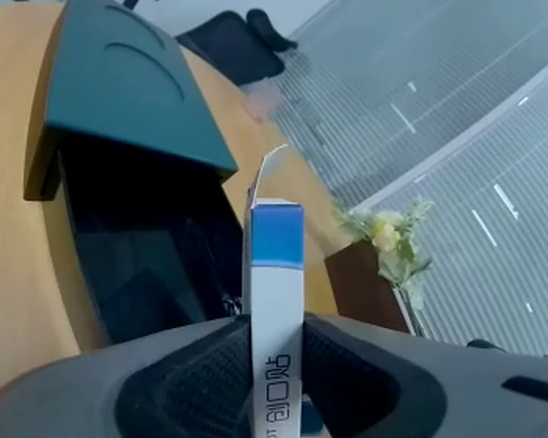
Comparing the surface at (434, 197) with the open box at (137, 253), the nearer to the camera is the open box at (137, 253).
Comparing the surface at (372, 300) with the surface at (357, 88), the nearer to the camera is the surface at (372, 300).
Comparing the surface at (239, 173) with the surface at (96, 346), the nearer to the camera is the surface at (96, 346).
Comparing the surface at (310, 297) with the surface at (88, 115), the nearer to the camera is the surface at (88, 115).
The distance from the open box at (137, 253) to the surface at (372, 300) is thirty-three centimetres.
